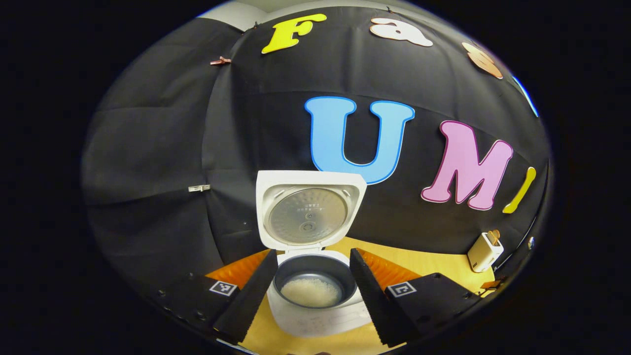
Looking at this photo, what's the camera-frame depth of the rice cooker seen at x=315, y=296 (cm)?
32.8
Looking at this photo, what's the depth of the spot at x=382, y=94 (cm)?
36.1
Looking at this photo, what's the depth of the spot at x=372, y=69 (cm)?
33.4
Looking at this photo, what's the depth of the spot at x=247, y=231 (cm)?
73.7
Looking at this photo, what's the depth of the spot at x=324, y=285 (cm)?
36.6
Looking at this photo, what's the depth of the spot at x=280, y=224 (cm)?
32.8
